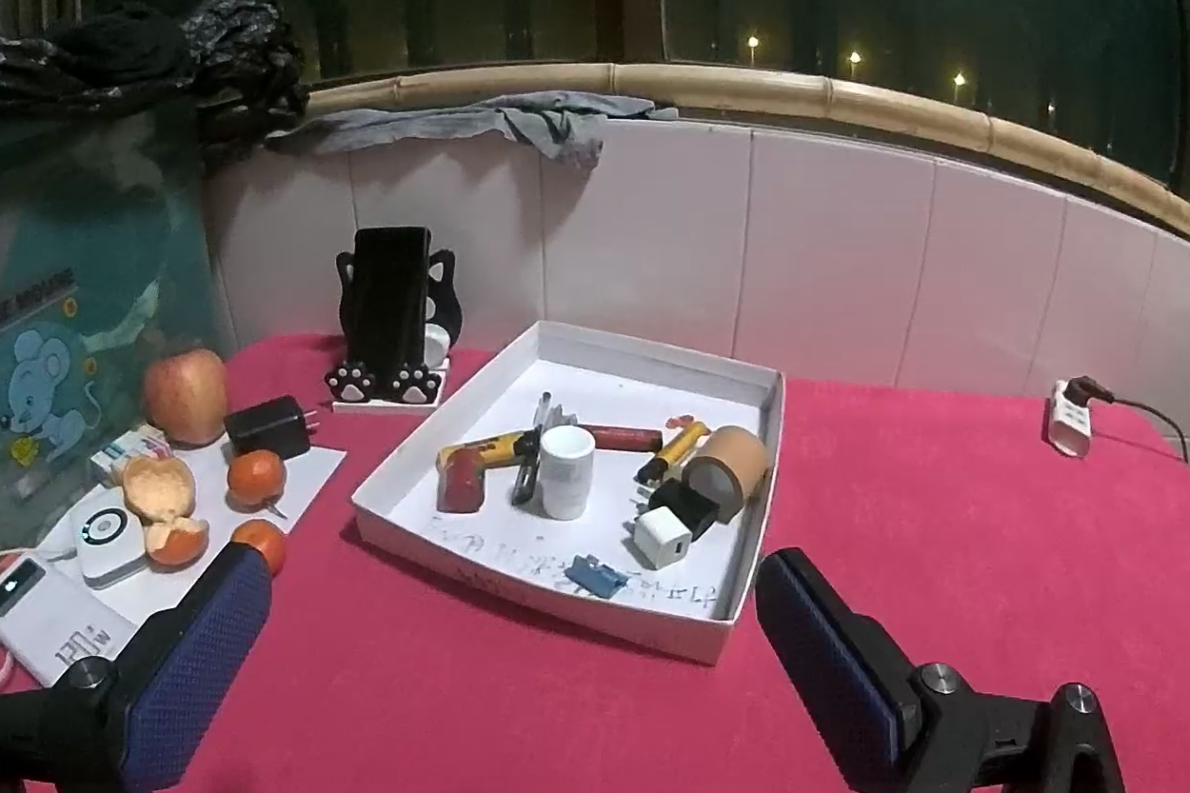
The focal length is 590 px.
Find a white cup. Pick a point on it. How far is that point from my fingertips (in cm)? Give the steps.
Where the fingertips would meet: pixel (510, 547), depth: about 13.1 cm
White cup: pixel (565, 473), depth: about 37.7 cm
Ahead = object depth - fingertip depth = 37.7 - 13.1 = 24.6 cm
Right of the fingertips: about 3.5 cm
Down from the fingertips: about 1.7 cm
Distance = sqrt(ahead^2 + right^2 + down^2) = sqrt(24.6^2 + 3.5^2 + 1.7^2) = 24.9 cm
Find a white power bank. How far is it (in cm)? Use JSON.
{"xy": [45, 614], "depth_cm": 25.4}
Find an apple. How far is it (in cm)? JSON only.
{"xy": [185, 395], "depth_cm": 44.5}
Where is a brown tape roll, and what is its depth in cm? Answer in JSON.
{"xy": [730, 473], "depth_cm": 37.3}
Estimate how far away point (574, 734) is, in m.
0.265
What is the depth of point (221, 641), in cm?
8.3
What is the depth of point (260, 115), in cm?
51.7
